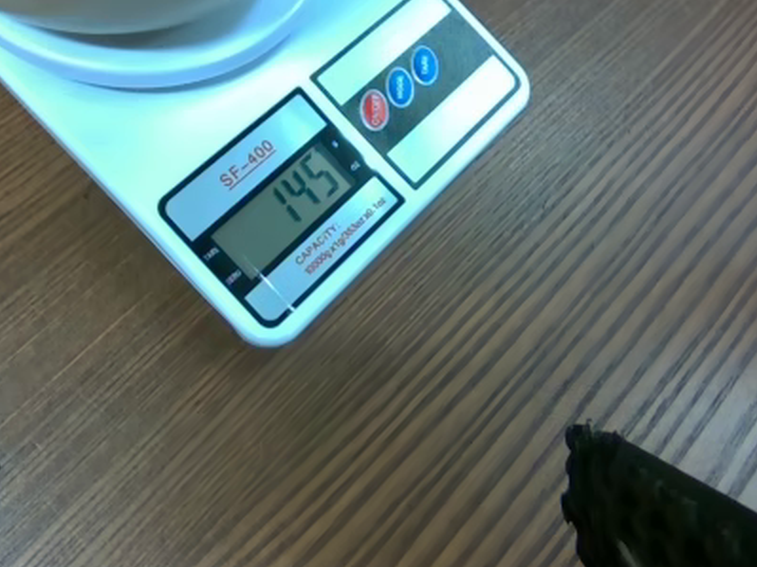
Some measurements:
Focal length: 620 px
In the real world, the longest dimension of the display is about 4.9 cm.
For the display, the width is 2.0 cm.
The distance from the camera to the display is 21.3 cm.
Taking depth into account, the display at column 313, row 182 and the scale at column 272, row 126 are 2.5 cm apart.
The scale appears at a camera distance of 21.4 cm.
